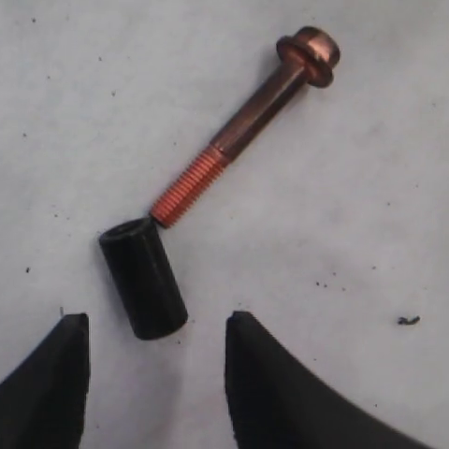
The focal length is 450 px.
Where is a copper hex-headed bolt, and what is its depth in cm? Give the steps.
Position in the image: (309, 53)
Edges: (151, 215), (330, 36)
Span in pixels = sqrt((330 - 151)**2 + (215 - 36)**2) = 253 px
Real span ~ 7.8 cm
Depth = focal length * real span / span in pixels = 450 * 7.8 / 253 = 13.9 cm
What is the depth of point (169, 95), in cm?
15.0
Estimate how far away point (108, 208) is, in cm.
15.4
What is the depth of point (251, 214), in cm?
16.3
